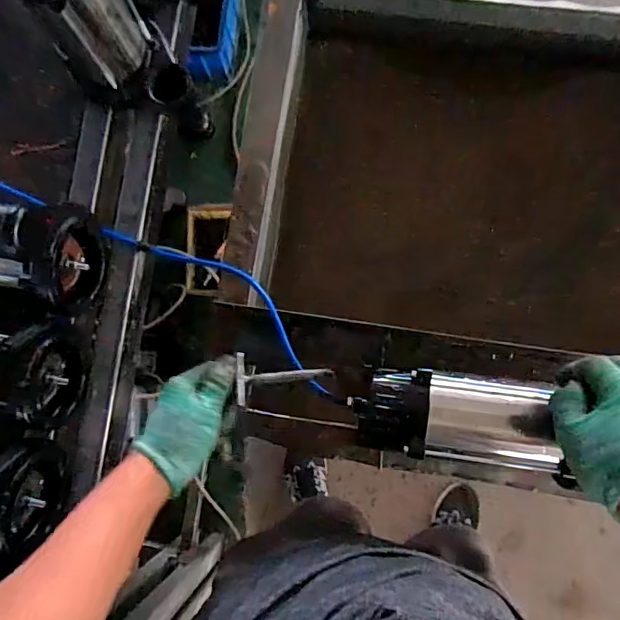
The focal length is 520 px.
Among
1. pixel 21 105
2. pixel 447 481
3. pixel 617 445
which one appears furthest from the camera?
pixel 447 481

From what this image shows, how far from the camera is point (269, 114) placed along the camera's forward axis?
664 millimetres

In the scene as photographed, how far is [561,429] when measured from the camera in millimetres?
415

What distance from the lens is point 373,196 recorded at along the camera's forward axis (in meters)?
0.785

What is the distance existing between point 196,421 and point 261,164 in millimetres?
336

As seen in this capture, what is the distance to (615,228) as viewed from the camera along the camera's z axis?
75.8cm

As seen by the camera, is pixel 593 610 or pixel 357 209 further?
pixel 593 610

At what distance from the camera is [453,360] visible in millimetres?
604

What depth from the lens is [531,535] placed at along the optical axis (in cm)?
124.5

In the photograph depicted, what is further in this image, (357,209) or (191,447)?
(357,209)

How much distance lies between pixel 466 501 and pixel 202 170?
114.1cm

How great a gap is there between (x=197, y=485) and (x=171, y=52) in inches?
34.82

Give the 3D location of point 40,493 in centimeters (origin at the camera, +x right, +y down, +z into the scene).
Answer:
(-30.7, 21.1, 58.2)

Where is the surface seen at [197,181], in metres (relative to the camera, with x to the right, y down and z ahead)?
(-0.321, -0.361, 1.516)

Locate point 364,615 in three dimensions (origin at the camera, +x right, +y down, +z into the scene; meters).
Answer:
(0.041, 0.230, 0.378)

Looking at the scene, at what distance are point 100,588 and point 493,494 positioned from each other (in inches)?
43.52

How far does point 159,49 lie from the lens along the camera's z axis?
0.658 m

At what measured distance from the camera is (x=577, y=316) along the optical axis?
76.4 cm

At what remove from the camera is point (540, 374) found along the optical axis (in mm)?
574

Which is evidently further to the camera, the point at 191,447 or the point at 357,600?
the point at 191,447

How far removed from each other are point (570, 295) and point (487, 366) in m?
0.261

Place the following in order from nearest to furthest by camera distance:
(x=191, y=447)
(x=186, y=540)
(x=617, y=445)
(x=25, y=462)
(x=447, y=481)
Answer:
(x=617, y=445), (x=191, y=447), (x=25, y=462), (x=186, y=540), (x=447, y=481)

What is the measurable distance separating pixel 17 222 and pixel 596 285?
2.438 ft
